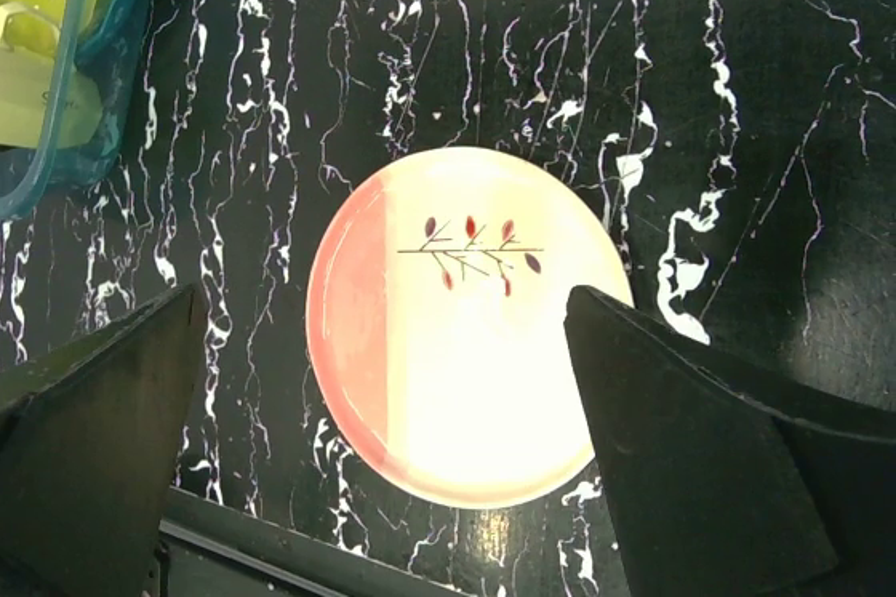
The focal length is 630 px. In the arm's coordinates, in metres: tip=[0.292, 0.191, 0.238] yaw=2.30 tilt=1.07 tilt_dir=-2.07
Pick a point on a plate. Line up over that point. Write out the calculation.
Plate: at (450, 261)
Spot straight below the gripper: (608, 290)
Offset right in the image ≈ -0.089 m
Offset up in the image ≈ 0.018 m
Image right, in the arm's axes = (cos(yaw), sin(yaw)) = (cos(2.30), sin(2.30)) = (-0.666, 0.746)
Image up, in the arm's axes = (-sin(yaw), cos(yaw)) = (-0.746, -0.666)
Move = offset right × image right + offset up × image up = -0.089 × (-0.666, 0.746) + 0.018 × (-0.746, -0.666) = (0.046, -0.078) m
New position = tip + move = (0.292, 0.191) + (0.046, -0.078) = (0.338, 0.113) m
Distance to move = √(0.046² + (-0.078)²) = 0.091 m
Lined up already (within 0.02 m)? 0.091 ≥ 0.02, so no
